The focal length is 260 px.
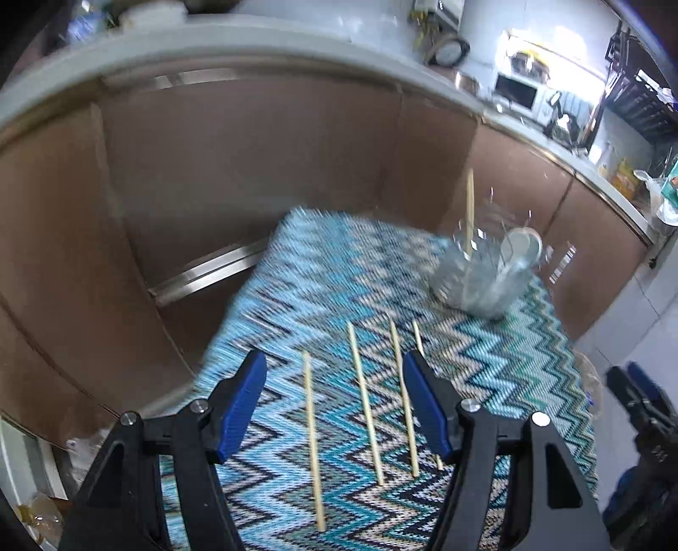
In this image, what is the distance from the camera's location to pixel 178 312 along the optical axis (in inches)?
16.36

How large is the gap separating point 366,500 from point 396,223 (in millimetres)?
795

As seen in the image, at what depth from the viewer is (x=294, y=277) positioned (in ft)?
1.21

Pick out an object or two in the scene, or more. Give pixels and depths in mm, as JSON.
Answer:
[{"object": "zigzag cloth", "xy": [509, 365], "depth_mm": 309}, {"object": "loose chopsticks", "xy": [365, 403], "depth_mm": 253}]

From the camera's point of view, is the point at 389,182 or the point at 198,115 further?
the point at 389,182

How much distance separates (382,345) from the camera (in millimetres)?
311

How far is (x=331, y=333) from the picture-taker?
0.31 meters

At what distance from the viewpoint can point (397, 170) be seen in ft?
2.12

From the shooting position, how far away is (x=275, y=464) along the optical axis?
7.68 inches

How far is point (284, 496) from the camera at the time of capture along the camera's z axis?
0.17 meters

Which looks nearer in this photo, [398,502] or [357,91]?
[398,502]

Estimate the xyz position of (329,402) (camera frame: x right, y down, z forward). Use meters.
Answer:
(-0.006, 0.121, 0.251)

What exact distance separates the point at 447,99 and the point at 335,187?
474mm

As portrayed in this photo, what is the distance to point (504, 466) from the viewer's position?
0.658 ft

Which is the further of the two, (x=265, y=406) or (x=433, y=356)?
(x=433, y=356)

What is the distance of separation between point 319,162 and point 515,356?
476 mm

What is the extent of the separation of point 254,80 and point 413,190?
24.80 inches

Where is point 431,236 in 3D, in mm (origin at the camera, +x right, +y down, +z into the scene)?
(195, -99, 501)
